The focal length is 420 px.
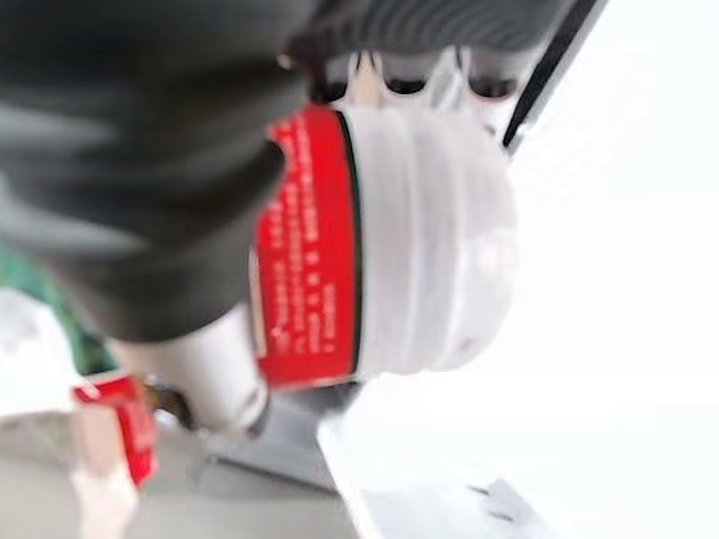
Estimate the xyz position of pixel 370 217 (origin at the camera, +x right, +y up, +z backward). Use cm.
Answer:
(0.2, 1.3, -10.3)

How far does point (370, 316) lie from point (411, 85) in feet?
0.278

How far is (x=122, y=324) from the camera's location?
72 millimetres

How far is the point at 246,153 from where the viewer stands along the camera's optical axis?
6.1cm

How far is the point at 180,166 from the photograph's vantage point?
0.053 m

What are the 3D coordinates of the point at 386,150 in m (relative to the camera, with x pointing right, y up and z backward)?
(0.006, 0.030, -0.107)

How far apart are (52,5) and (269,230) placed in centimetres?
5.9

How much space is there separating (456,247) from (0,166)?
0.092m

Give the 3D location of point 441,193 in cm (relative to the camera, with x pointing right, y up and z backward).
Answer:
(2.1, 2.0, -11.0)

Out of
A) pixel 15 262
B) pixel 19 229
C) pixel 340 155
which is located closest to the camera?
pixel 19 229

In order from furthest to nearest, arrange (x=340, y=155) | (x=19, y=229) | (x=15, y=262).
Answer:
1. (x=340, y=155)
2. (x=15, y=262)
3. (x=19, y=229)

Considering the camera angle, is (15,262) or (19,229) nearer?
(19,229)

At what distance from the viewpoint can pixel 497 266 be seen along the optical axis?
11.2 cm

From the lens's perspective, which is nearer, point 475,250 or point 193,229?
point 193,229

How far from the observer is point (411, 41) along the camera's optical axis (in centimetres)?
8.6

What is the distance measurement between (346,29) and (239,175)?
3.5cm

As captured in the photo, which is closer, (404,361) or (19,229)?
(19,229)

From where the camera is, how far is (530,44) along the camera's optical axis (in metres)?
0.100

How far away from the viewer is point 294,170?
9.7cm

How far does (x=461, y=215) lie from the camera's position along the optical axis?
11.1cm

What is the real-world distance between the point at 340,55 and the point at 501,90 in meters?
0.077

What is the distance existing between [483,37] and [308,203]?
5.0 centimetres

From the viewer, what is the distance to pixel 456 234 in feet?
0.361
